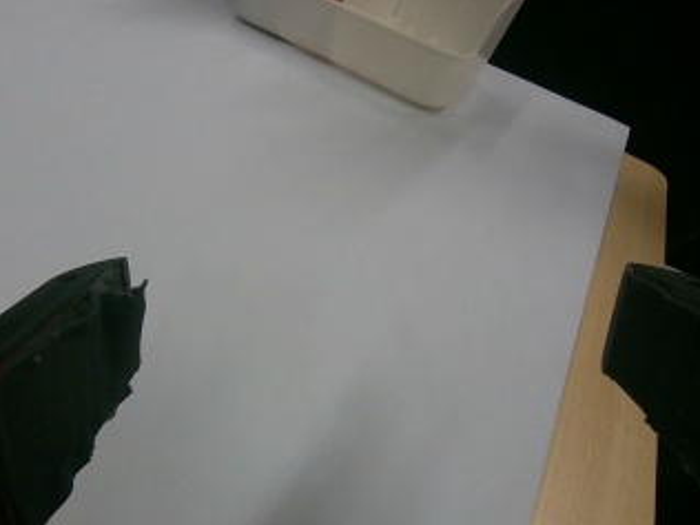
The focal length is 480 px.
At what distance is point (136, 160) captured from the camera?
25.8 centimetres

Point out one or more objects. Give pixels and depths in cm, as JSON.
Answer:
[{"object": "box", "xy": [377, 38], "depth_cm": 37.5}]

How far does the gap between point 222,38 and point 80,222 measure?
247mm

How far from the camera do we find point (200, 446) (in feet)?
0.537

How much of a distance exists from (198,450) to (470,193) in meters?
0.242

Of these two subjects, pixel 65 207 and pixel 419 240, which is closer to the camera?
pixel 65 207

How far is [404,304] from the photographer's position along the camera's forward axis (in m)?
0.239

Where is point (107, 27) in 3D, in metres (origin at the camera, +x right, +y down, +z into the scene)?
(-0.185, -0.179, 0.356)

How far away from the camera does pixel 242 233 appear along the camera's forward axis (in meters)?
0.242

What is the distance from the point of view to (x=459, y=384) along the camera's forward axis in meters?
0.215

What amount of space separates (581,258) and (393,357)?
168 millimetres

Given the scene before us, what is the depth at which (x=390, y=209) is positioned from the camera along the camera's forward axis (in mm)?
293

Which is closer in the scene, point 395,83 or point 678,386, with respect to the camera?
point 678,386

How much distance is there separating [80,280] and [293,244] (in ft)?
0.574

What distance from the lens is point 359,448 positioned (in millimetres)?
181

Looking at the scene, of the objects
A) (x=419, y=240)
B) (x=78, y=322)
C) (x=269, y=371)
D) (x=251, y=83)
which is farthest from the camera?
(x=251, y=83)

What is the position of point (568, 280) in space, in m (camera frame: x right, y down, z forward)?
(0.130, 0.011, 0.293)

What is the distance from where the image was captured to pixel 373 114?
1.221ft
